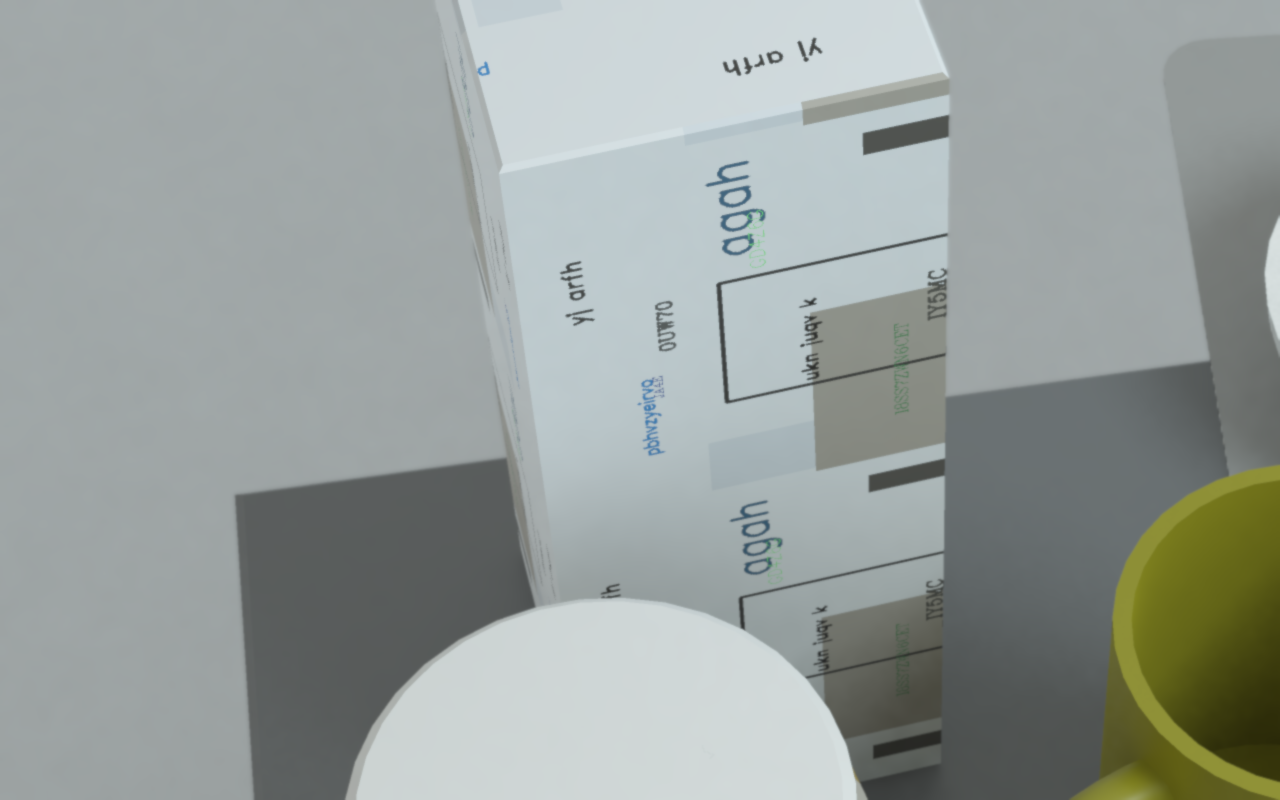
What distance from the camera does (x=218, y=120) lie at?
6.633 ft

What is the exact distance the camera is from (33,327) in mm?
1932

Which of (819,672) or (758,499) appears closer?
(758,499)

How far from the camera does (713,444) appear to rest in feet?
1.75

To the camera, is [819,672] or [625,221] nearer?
[625,221]

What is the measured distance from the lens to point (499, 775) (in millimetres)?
506

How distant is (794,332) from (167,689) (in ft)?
4.25

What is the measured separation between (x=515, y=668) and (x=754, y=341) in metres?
0.06

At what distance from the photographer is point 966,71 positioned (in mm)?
2008

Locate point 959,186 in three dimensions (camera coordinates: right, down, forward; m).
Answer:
(0.184, -0.123, 1.953)

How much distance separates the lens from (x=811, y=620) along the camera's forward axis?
57.9 centimetres

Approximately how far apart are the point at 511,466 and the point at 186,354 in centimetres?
130.7

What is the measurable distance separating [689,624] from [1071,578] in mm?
149

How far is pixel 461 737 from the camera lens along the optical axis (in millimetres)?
511

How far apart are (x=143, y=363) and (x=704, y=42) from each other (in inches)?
57.20

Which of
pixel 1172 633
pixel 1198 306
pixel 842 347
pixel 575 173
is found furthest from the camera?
pixel 1198 306

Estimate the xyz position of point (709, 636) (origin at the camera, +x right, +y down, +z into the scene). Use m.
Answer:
(0.011, 0.036, 0.519)

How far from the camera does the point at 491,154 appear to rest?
482mm

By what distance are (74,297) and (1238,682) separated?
141.4 cm

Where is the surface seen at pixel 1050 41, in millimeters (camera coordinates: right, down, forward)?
(245, -214, 2018)

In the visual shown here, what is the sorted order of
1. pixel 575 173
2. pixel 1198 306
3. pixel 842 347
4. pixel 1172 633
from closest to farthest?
pixel 575 173, pixel 842 347, pixel 1172 633, pixel 1198 306

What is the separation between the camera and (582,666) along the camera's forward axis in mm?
517

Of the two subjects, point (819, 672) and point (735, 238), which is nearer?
point (735, 238)
